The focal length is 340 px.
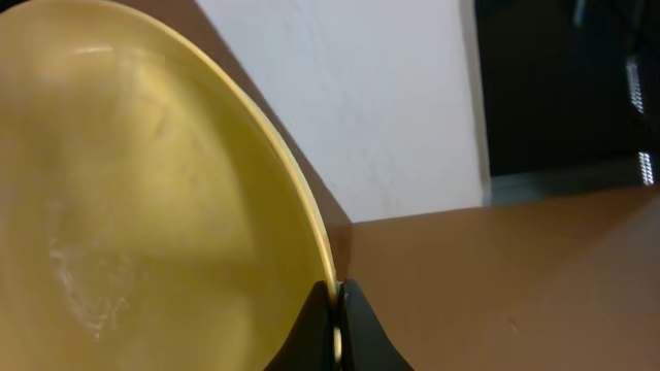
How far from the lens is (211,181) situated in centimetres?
11.2

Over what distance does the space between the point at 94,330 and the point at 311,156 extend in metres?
0.652

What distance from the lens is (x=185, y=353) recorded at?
12.2cm

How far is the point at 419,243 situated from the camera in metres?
0.872

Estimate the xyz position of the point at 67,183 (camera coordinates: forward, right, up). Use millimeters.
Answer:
(124, -97, 0)

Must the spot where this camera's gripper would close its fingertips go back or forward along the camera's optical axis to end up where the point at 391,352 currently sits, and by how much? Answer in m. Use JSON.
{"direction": "back", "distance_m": 0.037}

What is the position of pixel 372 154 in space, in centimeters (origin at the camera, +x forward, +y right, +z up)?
(74.7, 10.2, 6.7)

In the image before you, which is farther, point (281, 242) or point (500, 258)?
point (500, 258)

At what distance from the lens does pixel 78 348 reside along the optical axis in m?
0.129

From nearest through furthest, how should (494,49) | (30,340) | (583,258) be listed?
(30,340) < (494,49) < (583,258)

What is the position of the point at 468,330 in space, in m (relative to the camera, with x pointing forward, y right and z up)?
(0.708, 0.302, -0.312)

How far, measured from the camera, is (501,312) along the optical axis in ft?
2.312

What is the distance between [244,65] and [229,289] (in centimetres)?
54.6

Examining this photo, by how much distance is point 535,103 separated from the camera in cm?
68.2

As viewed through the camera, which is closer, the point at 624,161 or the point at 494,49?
the point at 494,49

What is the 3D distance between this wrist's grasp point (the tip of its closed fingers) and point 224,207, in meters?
0.047

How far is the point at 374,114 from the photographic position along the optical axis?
0.657 m

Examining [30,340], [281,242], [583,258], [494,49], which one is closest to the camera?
[281,242]

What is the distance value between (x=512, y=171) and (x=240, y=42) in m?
0.702

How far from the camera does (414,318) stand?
2.503 feet

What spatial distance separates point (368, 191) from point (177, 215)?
0.755m

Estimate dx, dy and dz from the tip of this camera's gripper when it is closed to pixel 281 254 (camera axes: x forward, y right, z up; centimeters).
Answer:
(1.3, -1.5, 1.2)

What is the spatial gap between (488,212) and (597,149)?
0.277 m

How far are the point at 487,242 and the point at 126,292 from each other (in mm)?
833

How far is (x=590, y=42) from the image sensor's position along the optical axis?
0.585m

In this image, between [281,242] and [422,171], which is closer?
[281,242]

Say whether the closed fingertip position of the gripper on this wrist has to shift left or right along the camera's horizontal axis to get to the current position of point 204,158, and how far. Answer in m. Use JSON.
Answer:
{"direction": "left", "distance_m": 0.040}
